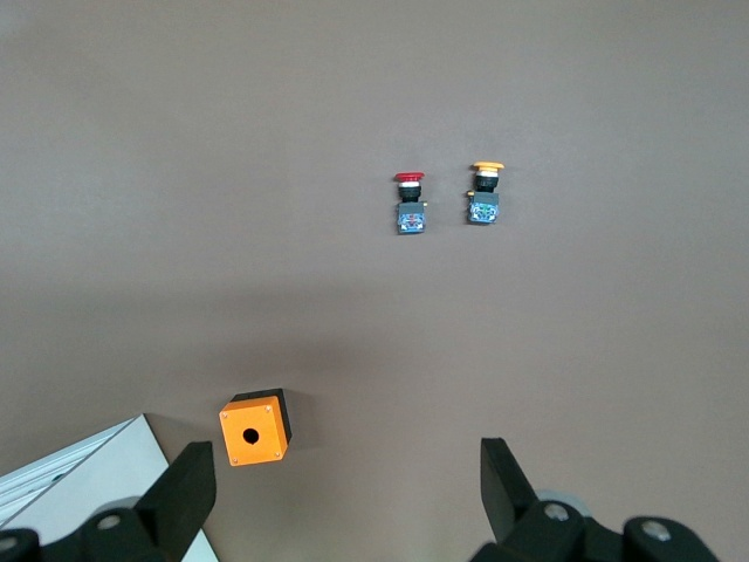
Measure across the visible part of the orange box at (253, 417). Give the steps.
Actual size ≈ 9.3 cm
Opposite edges: (249, 393), (262, 461)
Apparent size = √((262 - 249)² + (461 - 393)²) = 69 px
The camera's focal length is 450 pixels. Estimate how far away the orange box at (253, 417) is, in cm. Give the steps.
Depth = focal length × actual size / apparent size = 450 × 9.3 / 69 = 60.7 cm
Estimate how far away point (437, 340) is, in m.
0.631
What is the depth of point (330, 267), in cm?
62.1
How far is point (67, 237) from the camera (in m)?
0.626
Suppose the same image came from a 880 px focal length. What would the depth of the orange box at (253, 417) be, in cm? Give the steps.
Depth = focal length × actual size / apparent size = 880 × 9.3 / 69 = 118.6 cm
